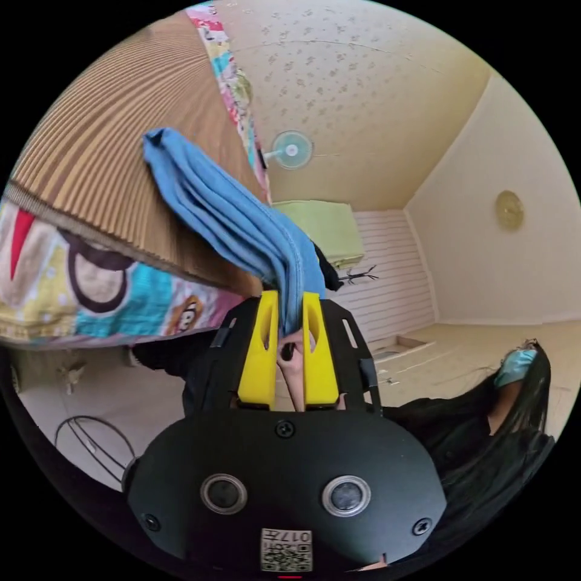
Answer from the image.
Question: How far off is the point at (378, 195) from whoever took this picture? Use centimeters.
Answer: 226.2 cm from the camera.

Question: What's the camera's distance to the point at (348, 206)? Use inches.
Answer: 94.8 in from the camera.

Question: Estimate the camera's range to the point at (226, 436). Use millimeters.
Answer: Maybe 43 mm.

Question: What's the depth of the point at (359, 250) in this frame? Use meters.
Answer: 2.326 m or so.

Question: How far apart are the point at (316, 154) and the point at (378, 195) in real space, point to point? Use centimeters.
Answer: Just about 136.3 cm.

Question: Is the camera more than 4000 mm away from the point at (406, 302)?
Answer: no

